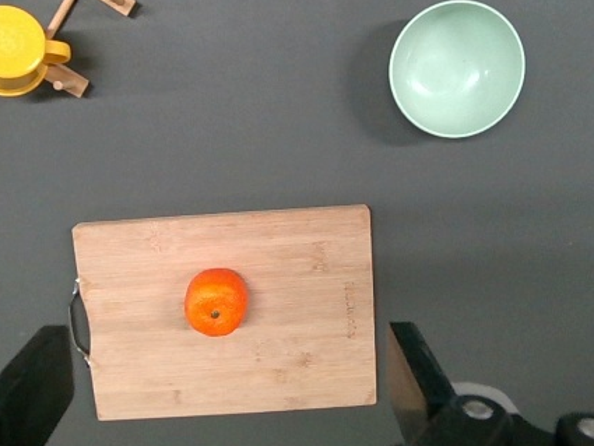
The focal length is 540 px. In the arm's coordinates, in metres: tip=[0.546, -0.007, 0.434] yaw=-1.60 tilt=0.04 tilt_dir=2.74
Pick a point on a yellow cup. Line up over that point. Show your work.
Yellow cup: pixel (7, 49)
Where the gripper would land: (262, 160)
Gap right in the picture ≈ -0.221 m
Gap up in the picture ≈ 0.120 m
Picture right, in the arm's axes = (cos(yaw), sin(yaw)) = (cos(-1.60), sin(-1.60)) = (-0.029, -1.000)
Picture up, in the arm's axes = (-sin(yaw), cos(yaw)) = (1.000, -0.029)
Move = gap right × picture right + gap up × picture up = -0.221 × (-0.029, -1.000) + 0.120 × (1.000, -0.029) = (0.126, 0.218) m
New position = tip + move = (0.546, -0.007) + (0.126, 0.218) = (0.672, 0.211) m
Length of the move = √(0.126² + 0.218²) = 0.252 m
Lined up already (within 0.02 m)? 0.252 ≥ 0.02, so no
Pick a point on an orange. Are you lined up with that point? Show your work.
Orange: pixel (215, 301)
Where the gripper would land: (262, 160)
Gap right in the picture ≈ -0.048 m
Gap up in the picture ≈ -0.134 m
Picture right, in the arm's axes = (cos(yaw), sin(yaw)) = (cos(-1.60), sin(-1.60)) = (-0.029, -1.000)
Picture up, in the arm's axes = (-sin(yaw), cos(yaw)) = (1.000, -0.029)
Move = gap right × picture right + gap up × picture up = -0.048 × (-0.029, -1.000) + (-0.134) × (1.000, -0.029) = (-0.133, 0.052) m
New position = tip + move = (0.546, -0.007) + (-0.133, 0.052) = (0.413, 0.045) m
Length of the move = √((-0.133)² + 0.052²) = 0.143 m
Lined up (within 0.02 m)? 0.143 ≥ 0.02, so no
